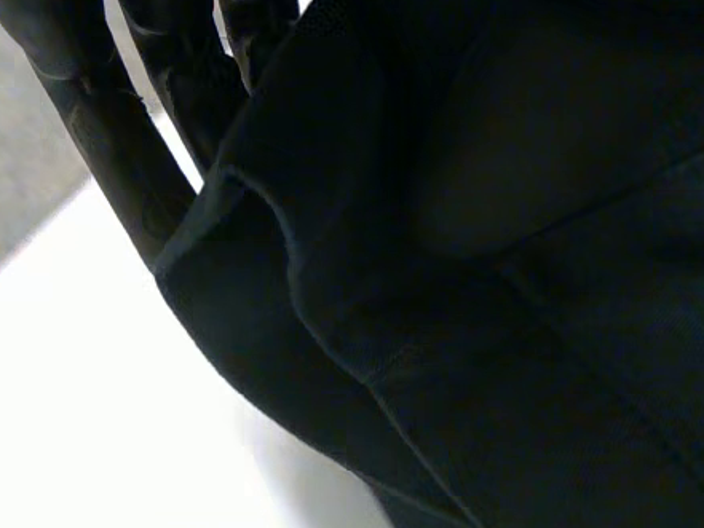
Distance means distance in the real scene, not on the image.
Going straight from the spot at x=130, y=397 to the spot at x=98, y=307 covers 3.7 inches.
The range from the camera to the spot at x=147, y=428 is 15.1 inches.
The estimated depth of the spot at x=157, y=390 from the camera is 15.7 inches.
The distance from the camera to the spot at x=98, y=307 is 18.3 inches.
